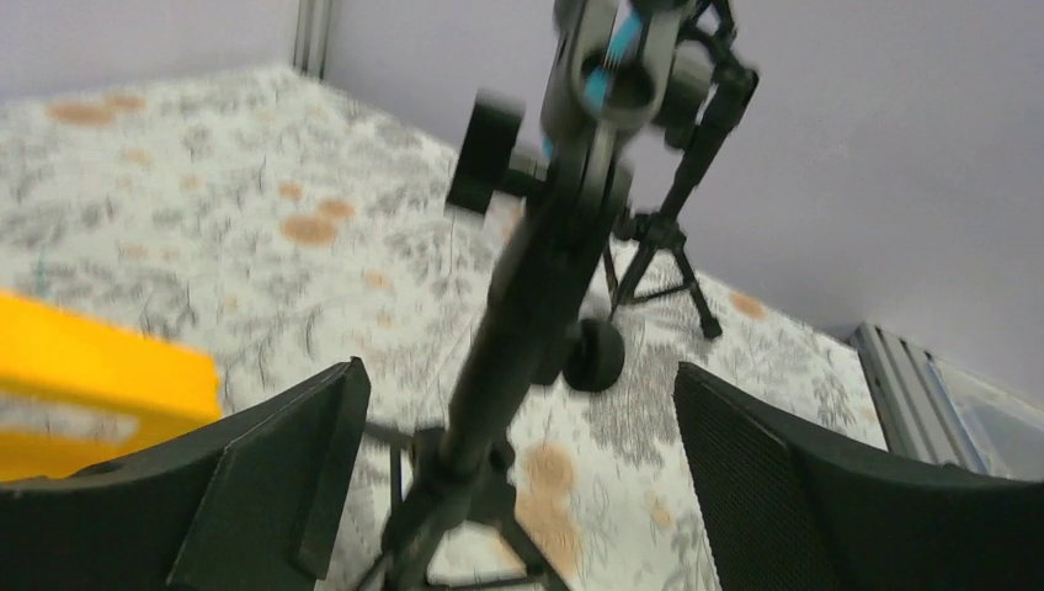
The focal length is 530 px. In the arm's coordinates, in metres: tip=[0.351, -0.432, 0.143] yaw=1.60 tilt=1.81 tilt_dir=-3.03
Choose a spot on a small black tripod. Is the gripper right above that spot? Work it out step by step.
Small black tripod: pixel (726, 97)
Where the gripper would land: (516, 367)
Gap right in the image ≈ 0.114 m
Gap up in the image ≈ 0.224 m
Image right, in the arm's axes = (cos(yaw), sin(yaw)) = (cos(1.60), sin(1.60)) = (-0.029, 1.000)
Image up, in the arm's axes = (-sin(yaw), cos(yaw)) = (-1.000, -0.029)
Move = gap right · image right + gap up · image up = 0.114 · (-0.029, 1.000) + 0.224 · (-1.000, -0.029) = (-0.227, 0.108) m
New position = tip + move = (0.351, -0.432) + (-0.227, 0.108) = (0.124, -0.324) m
Distance to move = √((-0.227)² + 0.108²) = 0.251 m
Lined up (within 0.02 m)? 0.251 ≥ 0.02, so no
